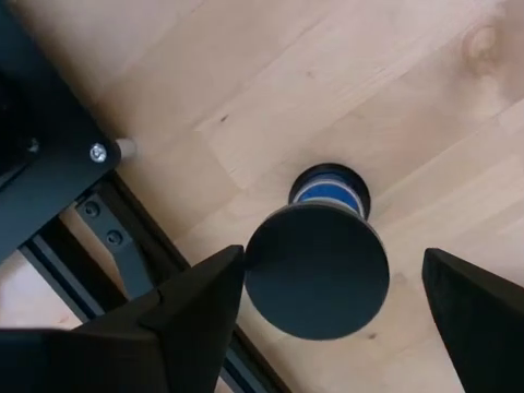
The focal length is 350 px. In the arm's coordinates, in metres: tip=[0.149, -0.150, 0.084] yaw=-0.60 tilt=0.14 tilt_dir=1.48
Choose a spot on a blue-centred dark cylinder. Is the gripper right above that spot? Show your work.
Blue-centred dark cylinder: at (316, 282)
Going straight down, the gripper lands at: (331, 261)
Error right in the picture ≈ -0.005 m
Error up in the picture ≈ -0.003 m
Picture right, in the arm's axes = (cos(yaw), sin(yaw)) = (cos(-0.60), sin(-0.60)) = (0.825, -0.565)
Picture up, in the arm's axes = (-sin(yaw), cos(yaw)) = (0.565, 0.825)
Move = error right × picture right + error up × picture up = -0.005 × (0.825, -0.565) + (-0.003) × (0.565, 0.825) = (-0.006, 0.000) m
New position = tip + move = (0.149, -0.150) + (-0.006, 0.000) = (0.143, -0.150) m
Distance to move = √((-0.006)² + 0.000²) = 0.006 m
Lined up (within 0.02 m)? 0.006 < 0.02, so yes
